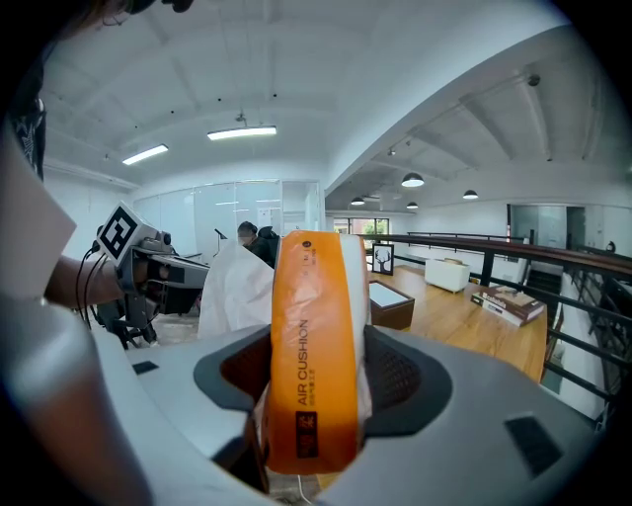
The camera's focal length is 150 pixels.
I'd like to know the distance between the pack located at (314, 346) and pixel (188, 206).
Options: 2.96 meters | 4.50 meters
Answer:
4.50 meters
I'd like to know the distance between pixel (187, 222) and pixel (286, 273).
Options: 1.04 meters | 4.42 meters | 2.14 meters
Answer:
4.42 meters
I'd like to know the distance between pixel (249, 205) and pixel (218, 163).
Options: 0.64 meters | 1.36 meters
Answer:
1.36 meters
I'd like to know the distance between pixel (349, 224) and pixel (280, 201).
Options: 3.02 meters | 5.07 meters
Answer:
3.02 meters
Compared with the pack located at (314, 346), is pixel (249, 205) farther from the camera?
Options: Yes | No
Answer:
Yes
